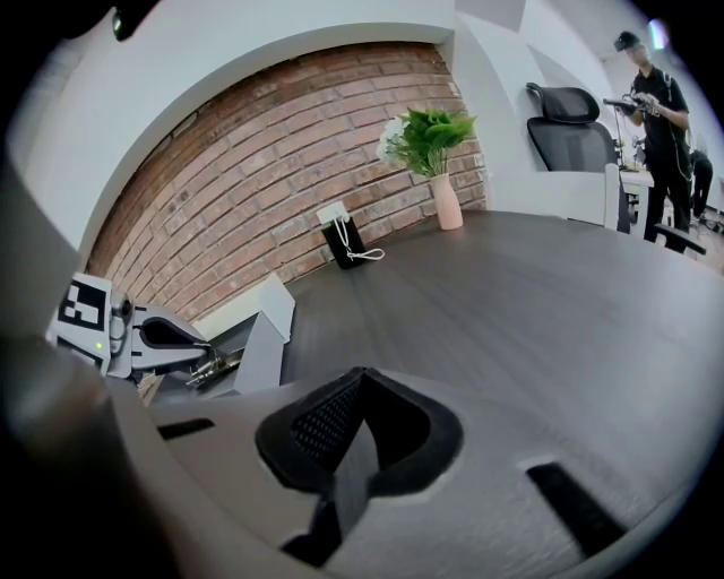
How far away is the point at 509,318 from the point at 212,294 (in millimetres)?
779

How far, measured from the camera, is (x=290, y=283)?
534 millimetres

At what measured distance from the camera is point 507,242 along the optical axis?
23.1 cm

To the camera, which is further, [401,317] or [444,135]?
[444,135]

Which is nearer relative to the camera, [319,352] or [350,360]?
[350,360]

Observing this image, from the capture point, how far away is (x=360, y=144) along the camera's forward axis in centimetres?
42.9

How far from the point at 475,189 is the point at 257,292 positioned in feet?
2.553

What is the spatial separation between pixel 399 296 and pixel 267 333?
0.607 feet

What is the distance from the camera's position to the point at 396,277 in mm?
283

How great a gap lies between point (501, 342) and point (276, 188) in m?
0.592

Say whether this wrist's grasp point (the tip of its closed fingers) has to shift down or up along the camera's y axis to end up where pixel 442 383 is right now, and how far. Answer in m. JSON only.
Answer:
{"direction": "down", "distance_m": 0.024}

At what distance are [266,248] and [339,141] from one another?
1.296 feet

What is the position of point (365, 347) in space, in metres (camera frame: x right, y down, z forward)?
(0.002, 0.068, 0.177)

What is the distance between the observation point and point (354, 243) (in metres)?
0.394

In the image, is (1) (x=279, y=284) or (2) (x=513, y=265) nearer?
(2) (x=513, y=265)

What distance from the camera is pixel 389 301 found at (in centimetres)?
23.4

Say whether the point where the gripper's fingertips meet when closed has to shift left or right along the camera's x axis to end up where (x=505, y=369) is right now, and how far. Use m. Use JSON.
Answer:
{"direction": "right", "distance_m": 0.111}

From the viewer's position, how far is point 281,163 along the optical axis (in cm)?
40.9

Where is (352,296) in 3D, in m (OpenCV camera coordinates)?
(-0.019, 0.021, 0.286)

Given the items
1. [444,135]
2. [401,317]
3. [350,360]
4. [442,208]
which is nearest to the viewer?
[350,360]

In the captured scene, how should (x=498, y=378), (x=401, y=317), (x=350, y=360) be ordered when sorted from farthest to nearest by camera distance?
1. (x=401, y=317)
2. (x=350, y=360)
3. (x=498, y=378)

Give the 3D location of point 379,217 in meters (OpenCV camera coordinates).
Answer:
(0.050, -0.213, 0.523)

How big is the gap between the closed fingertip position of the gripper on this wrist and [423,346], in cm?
7.6

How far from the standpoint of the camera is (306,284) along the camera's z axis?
1.482 ft

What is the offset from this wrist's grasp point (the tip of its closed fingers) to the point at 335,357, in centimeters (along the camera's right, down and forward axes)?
(-2.5, 2.9, 7.4)

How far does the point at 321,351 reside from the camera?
0.198m

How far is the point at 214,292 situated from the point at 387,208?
2.196 ft
